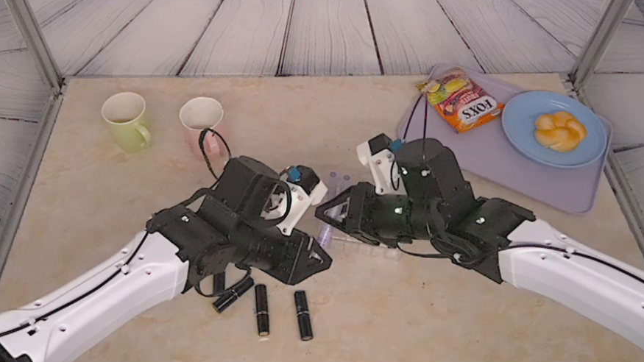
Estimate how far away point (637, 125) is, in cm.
111.9
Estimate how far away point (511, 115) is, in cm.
114.8
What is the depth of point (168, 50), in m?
1.226
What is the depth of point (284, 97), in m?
1.214
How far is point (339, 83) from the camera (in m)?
1.230
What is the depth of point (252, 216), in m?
0.652
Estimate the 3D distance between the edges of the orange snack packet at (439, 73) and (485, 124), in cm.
14.5
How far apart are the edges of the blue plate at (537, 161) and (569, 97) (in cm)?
18.8
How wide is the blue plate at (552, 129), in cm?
19.7
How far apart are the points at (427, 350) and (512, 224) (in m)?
0.364
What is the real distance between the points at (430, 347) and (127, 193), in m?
0.597
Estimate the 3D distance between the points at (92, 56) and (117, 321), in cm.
83.3
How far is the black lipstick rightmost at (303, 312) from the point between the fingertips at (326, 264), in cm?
14.7
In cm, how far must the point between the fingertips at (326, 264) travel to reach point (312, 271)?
4.3
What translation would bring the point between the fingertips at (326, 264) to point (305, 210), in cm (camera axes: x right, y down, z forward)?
-3.1, -8.5, -5.4
